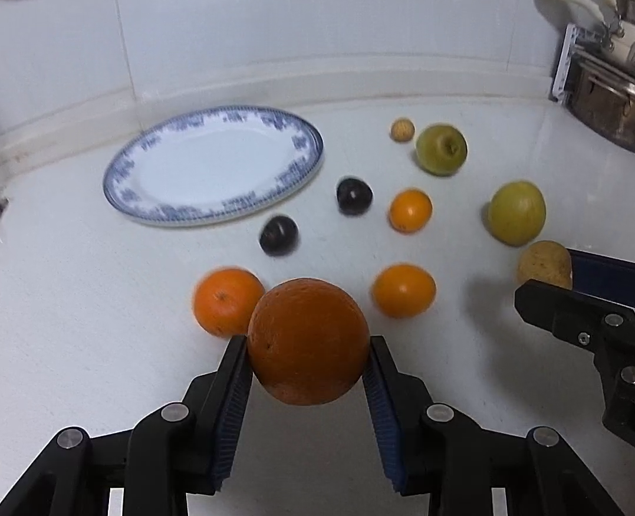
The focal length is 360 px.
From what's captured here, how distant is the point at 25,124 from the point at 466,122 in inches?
22.73

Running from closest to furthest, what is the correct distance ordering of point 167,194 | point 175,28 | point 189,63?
point 167,194
point 175,28
point 189,63

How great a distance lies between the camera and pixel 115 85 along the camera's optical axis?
1.147 feet

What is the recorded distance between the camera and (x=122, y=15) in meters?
0.294

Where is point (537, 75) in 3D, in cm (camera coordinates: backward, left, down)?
(-51.2, -40.7, -33.1)

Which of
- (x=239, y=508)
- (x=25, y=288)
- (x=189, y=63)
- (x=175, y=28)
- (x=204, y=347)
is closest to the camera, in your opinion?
(x=239, y=508)

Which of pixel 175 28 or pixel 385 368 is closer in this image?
pixel 385 368

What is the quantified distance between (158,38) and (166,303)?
317 millimetres

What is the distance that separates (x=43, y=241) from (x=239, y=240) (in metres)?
0.189

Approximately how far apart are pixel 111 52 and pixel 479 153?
438 millimetres

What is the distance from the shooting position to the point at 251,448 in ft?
0.512

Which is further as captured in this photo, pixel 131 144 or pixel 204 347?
pixel 131 144

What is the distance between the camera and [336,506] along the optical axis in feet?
0.447

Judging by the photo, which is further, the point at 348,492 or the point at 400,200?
the point at 400,200

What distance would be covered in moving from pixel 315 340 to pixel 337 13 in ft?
1.417

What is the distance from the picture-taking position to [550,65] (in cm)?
51.2

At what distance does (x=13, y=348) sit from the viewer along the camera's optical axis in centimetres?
18.1

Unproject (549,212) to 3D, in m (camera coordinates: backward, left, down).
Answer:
(-0.289, -0.219, -0.042)

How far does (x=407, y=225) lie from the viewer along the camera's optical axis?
0.833 feet

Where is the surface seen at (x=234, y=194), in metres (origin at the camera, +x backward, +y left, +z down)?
(-0.289, 0.068, -0.052)

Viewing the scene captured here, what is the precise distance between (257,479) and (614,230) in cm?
37.7

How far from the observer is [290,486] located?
14.3 centimetres

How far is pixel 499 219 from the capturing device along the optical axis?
245 mm
